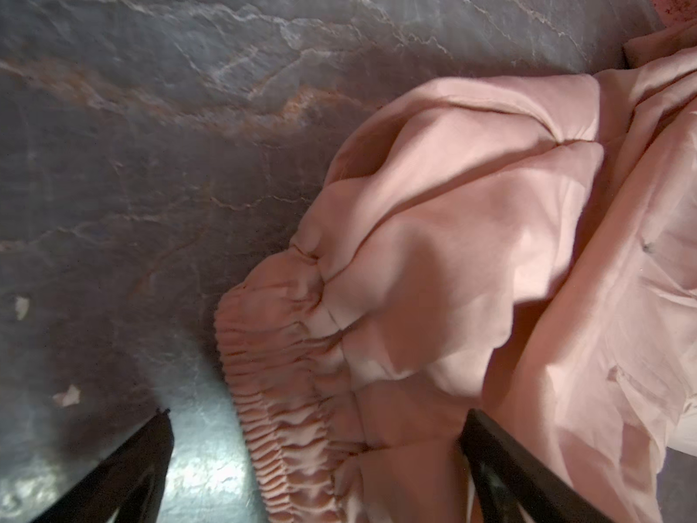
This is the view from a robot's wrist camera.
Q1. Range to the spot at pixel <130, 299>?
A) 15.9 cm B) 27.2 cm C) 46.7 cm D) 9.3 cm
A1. D) 9.3 cm

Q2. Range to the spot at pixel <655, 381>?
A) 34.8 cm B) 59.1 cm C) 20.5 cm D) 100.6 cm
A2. C) 20.5 cm

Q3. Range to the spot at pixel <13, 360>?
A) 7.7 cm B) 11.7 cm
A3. A) 7.7 cm

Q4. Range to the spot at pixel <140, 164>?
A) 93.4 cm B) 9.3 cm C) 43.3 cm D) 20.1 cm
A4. B) 9.3 cm

